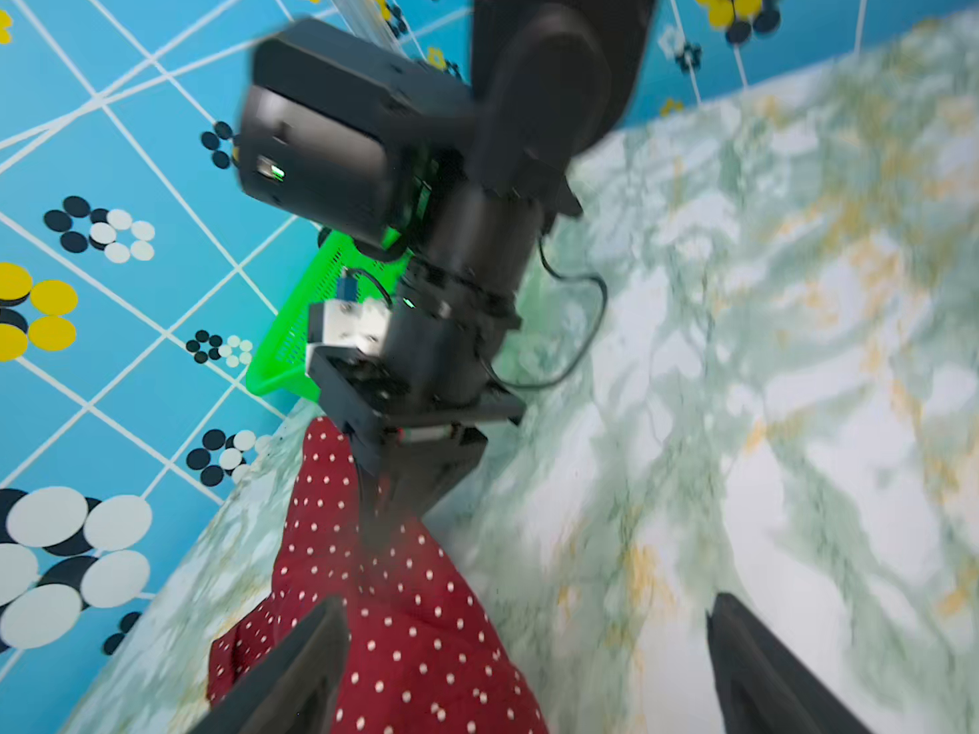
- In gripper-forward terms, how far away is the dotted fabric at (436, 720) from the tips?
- Approx. 4.7 centimeters.
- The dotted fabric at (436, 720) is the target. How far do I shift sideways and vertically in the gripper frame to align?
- The in-plane displacement from the gripper axis to the dotted fabric at (436, 720) amounts to 3.5 centimeters left and 12.9 centimeters down.
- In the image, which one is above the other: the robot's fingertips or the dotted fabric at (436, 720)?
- In the image, the robot's fingertips are above the dotted fabric at (436, 720).
